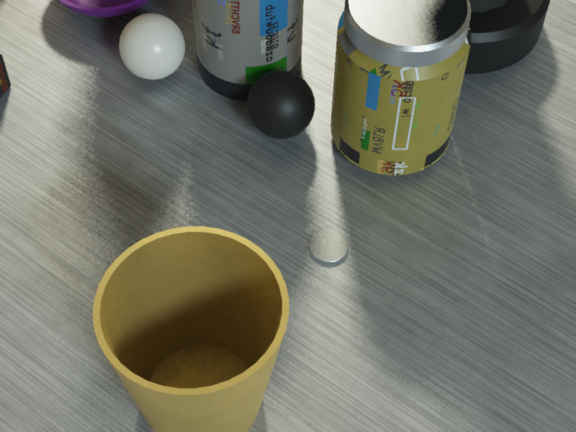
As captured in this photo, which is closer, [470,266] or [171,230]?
[171,230]

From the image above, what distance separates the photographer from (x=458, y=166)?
612mm

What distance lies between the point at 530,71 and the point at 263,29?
17.9 centimetres

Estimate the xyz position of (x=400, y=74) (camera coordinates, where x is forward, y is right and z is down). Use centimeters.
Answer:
(53.6, 5.8, -7.2)

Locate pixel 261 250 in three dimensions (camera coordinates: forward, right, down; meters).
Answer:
(0.471, -0.012, 0.015)

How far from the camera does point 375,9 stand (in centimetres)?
53.8

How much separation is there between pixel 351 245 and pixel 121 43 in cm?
18.8

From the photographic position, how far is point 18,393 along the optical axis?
522 mm

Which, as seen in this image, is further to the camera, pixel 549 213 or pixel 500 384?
pixel 549 213

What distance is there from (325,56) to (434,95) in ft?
0.43

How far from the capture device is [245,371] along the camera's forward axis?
435mm

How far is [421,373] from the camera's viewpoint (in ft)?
1.75

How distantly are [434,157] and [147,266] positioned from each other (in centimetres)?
19.8

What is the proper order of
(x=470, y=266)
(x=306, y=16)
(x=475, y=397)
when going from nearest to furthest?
(x=475, y=397), (x=470, y=266), (x=306, y=16)

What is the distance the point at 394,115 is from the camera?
1.831 feet

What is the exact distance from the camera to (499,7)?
640 mm

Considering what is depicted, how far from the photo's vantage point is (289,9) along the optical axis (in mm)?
593
